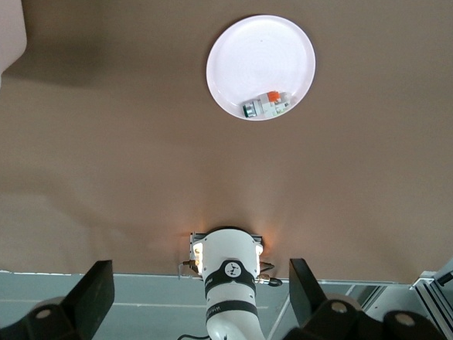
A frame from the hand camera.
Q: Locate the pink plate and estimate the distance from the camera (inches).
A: (x=260, y=54), 19.8in
